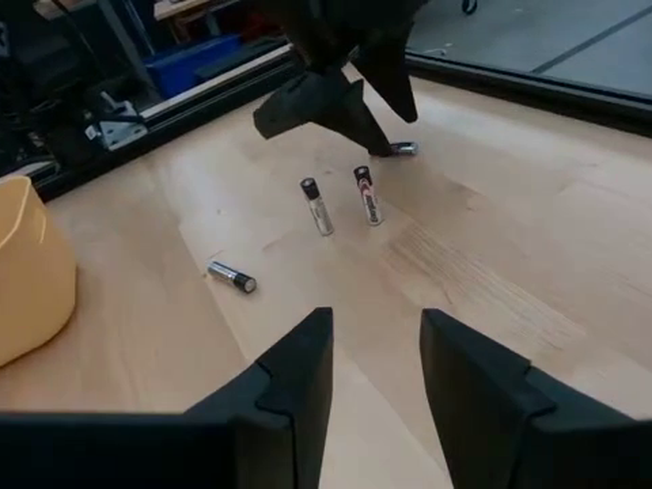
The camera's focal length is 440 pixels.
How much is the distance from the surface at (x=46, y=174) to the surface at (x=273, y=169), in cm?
Estimated: 31.0 cm.
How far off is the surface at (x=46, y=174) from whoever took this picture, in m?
The camera is 0.533 m from the surface at (x=46, y=174).
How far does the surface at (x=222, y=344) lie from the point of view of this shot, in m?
Estimated at 0.263 m.
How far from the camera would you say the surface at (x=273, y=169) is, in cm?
41.6 cm or so.
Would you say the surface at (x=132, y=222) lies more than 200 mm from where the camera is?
Yes
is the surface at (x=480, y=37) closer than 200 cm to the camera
No
